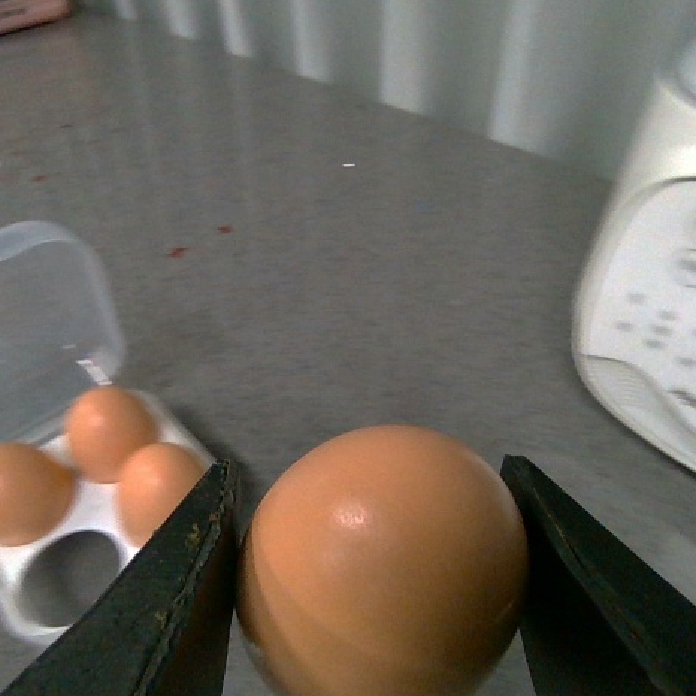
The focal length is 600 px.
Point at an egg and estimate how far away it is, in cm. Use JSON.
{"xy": [383, 575], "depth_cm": 7.2}
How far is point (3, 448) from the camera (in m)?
0.252
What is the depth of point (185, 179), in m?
0.570
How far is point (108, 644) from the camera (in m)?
0.061
